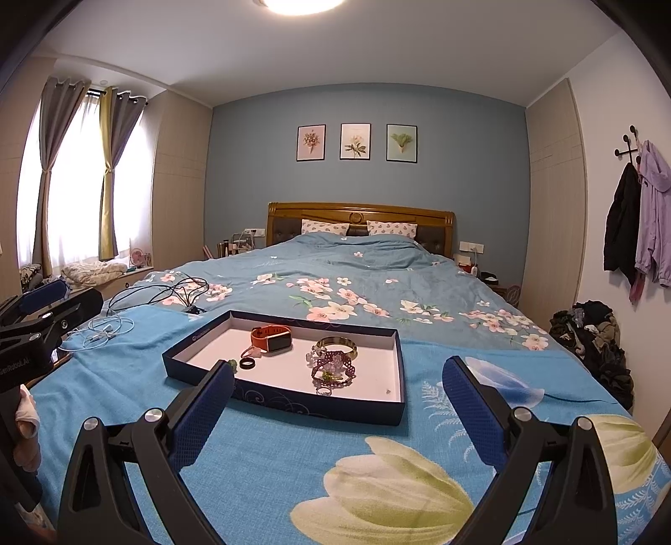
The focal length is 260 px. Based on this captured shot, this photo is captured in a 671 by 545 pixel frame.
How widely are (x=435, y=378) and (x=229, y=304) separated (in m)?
0.596

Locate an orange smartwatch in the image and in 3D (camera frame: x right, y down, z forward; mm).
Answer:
(271, 338), at (-96, 71, 367)

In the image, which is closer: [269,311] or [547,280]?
[269,311]

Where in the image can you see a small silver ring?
[324, 391]

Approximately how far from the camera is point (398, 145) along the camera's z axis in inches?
84.14

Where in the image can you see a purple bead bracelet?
[334,369]

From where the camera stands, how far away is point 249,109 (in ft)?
7.572

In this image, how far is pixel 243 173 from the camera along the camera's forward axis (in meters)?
2.529

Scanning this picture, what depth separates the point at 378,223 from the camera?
2.187 meters

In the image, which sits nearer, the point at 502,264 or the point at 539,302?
the point at 539,302

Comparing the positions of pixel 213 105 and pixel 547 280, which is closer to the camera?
pixel 547 280

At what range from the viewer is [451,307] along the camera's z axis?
3.034 ft

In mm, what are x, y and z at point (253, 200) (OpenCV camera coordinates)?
(-911, -982, 2580)

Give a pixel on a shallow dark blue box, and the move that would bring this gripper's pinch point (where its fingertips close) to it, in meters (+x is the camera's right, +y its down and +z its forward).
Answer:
(293, 405), offset (-0.046, 0.083, 0.118)

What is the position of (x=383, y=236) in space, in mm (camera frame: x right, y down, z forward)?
(383, -450, 2087)

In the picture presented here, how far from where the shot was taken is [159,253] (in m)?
2.159

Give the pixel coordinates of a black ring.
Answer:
(246, 363)

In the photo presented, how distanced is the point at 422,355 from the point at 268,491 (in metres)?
0.294

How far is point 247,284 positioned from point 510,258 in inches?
95.68

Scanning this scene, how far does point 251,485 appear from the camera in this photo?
0.510ft

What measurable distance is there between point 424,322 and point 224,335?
0.556 metres

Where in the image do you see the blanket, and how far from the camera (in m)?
[293,473], 0.175 m

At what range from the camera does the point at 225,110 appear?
2.359 meters
